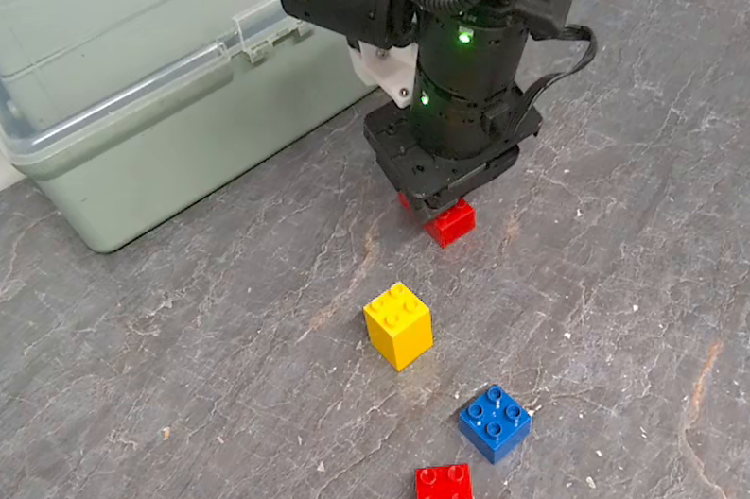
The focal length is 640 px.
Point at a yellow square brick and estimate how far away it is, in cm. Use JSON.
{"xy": [401, 332], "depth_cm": 41.0}
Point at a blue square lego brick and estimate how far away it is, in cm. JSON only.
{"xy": [496, 421], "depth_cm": 38.1}
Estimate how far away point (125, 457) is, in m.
0.417
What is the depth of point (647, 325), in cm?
42.5
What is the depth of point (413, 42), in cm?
33.9
